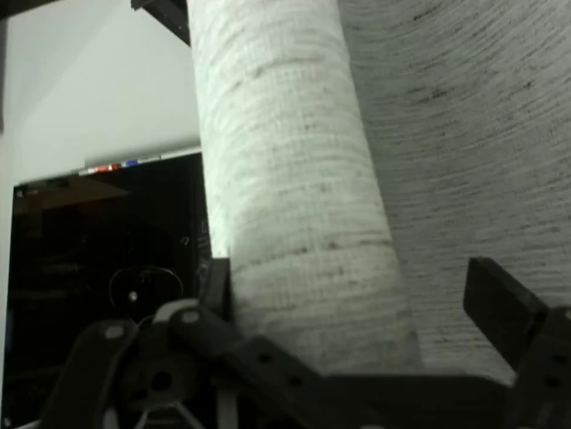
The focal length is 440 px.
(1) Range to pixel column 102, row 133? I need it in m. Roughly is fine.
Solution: 1.6
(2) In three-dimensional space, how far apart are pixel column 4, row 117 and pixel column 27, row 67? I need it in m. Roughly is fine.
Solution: 0.2
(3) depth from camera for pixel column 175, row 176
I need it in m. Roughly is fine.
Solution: 1.6
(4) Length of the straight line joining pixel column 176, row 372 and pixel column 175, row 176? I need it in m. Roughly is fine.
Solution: 1.5
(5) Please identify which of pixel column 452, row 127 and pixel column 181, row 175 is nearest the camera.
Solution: pixel column 452, row 127
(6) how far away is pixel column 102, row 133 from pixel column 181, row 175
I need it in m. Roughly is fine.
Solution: 0.3
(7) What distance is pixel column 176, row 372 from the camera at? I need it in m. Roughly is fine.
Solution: 0.1
